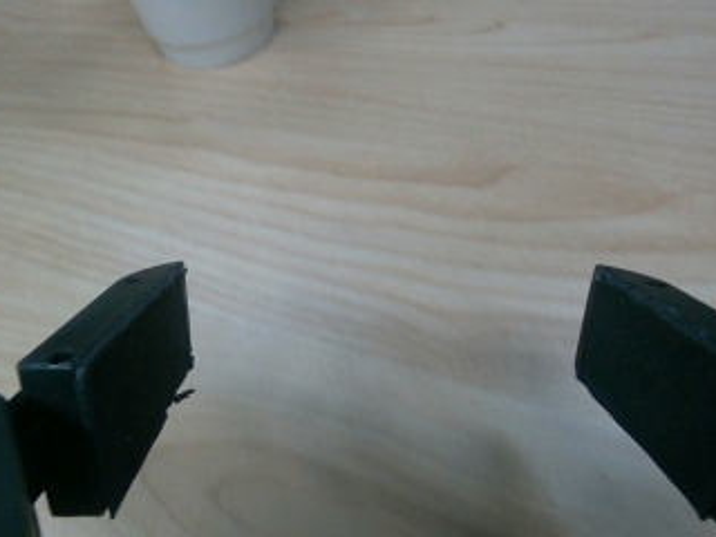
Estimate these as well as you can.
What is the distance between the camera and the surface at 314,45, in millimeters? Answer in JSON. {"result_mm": 233}
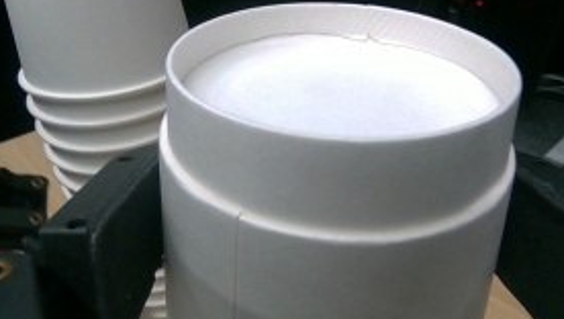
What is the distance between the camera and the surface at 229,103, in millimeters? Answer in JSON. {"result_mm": 73}
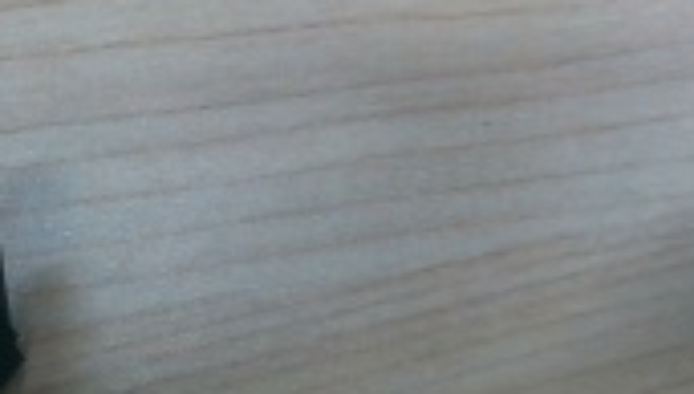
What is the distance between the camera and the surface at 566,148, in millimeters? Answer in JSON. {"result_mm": 111}
